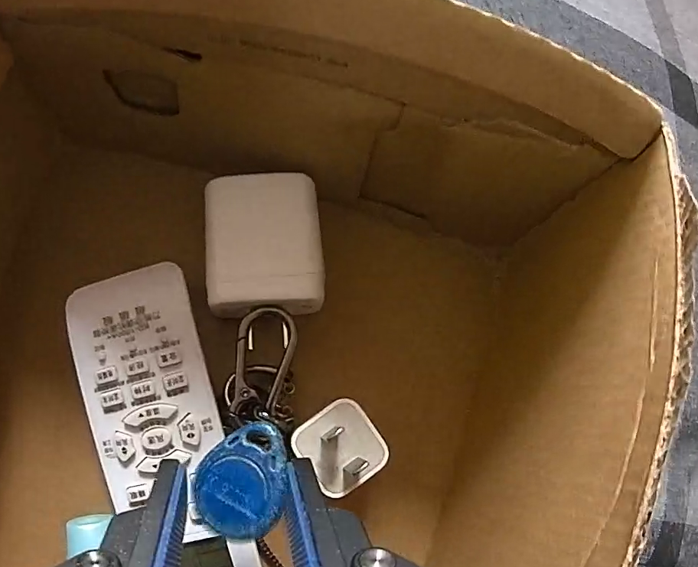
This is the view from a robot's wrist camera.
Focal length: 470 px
**Question:** Is the camera more than 10 centimetres away from the surface at 352,362?
Options: Yes | No
**Answer:** Yes

**Question:** From the surface at 213,152, how far is the surface at 11,193?
Options: 41.4 centimetres | 3.9 centimetres | 18.9 centimetres | 8.6 centimetres
**Answer:** 8.6 centimetres

**Question:** So how far away from us is the surface at 33,457 in this picture?
Options: 32.9 centimetres | 15.3 centimetres | 151.8 centimetres | 70.7 centimetres
**Answer:** 15.3 centimetres

**Question:** Depth of the surface at 435,447 from the viewer?
Options: 77.1 centimetres | 37.2 centimetres | 159.8 centimetres | 18.0 centimetres
**Answer:** 18.0 centimetres

**Question:** What is the depth value of the surface at 138,15?
Options: 17.5 centimetres | 7.6 centimetres | 11.5 centimetres
**Answer:** 11.5 centimetres

**Question:** In this picture, how far from the camera is the surface at 204,64?
Options: 13.5 centimetres | 57.3 centimetres | 27.8 centimetres
**Answer:** 13.5 centimetres

**Question:** Less than 10 centimetres between the lens and the surface at 11,193?
Options: Yes | No
**Answer:** No

**Question:** Find the depth of the surface at 213,152.
Options: 10.9 centimetres | 18.3 centimetres
**Answer:** 18.3 centimetres

